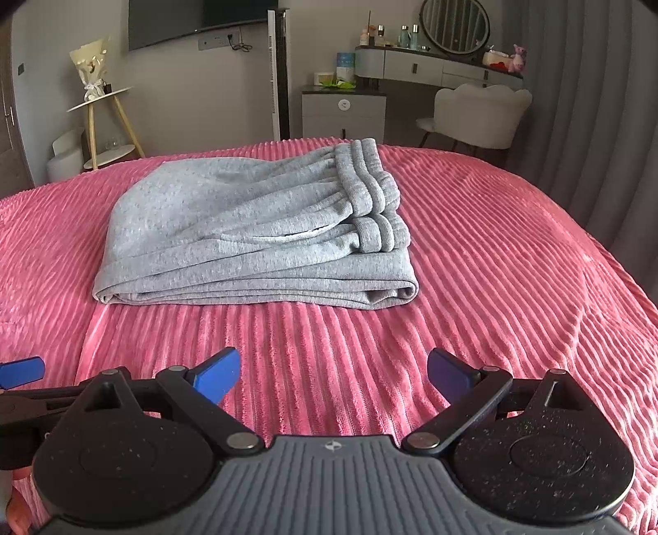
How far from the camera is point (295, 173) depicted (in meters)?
0.33

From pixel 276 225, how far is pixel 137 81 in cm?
212.8

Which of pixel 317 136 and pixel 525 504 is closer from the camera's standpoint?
pixel 525 504

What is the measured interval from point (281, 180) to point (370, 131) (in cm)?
123.1

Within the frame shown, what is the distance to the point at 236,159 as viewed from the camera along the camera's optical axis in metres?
0.39

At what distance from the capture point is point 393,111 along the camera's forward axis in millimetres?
1384

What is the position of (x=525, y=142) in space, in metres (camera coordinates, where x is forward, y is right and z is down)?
(1.221, 0.975, -0.705)

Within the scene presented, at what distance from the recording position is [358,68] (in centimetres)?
131.3

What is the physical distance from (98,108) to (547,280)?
254.3cm

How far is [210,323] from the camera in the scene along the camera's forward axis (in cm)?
25.7

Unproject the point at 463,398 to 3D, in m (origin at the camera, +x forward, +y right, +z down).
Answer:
(0.072, 0.035, 0.031)

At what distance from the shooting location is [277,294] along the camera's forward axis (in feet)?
0.89

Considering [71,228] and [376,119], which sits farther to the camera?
[376,119]

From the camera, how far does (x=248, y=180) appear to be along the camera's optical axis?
36.8 centimetres

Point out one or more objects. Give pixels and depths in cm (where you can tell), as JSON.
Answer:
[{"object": "round mirror", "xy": [457, 24]}, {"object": "stretchy waistband", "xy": [365, 185], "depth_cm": 28.7}, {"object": "small round side table", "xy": [92, 130], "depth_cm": 124.9}, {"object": "white chair", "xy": [481, 115], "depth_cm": 108.2}]

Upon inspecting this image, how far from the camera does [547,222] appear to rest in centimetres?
41.5

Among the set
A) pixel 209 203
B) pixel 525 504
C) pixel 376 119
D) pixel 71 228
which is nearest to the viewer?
pixel 525 504

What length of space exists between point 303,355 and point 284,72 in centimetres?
158.4
